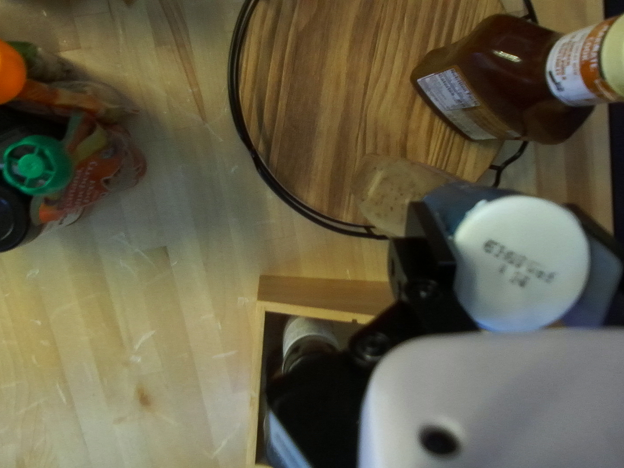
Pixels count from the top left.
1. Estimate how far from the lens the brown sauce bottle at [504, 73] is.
24.3 cm
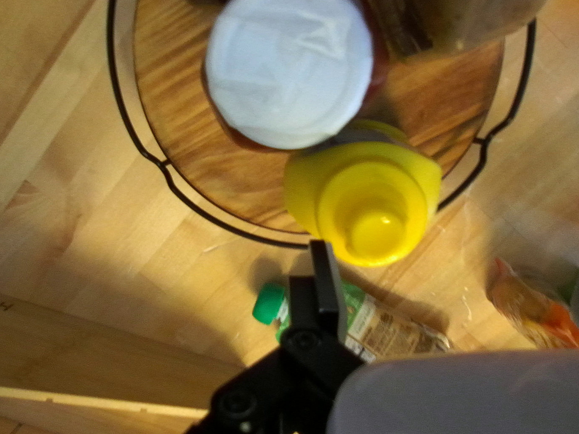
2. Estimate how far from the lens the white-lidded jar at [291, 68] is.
13.6 cm
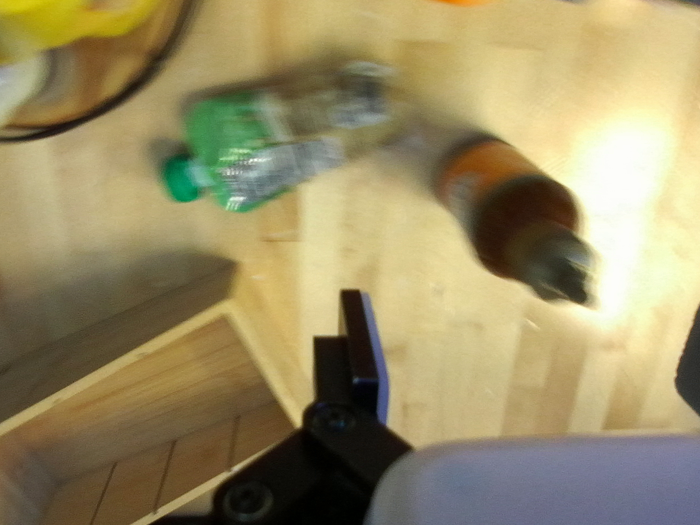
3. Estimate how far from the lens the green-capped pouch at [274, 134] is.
35.5 cm
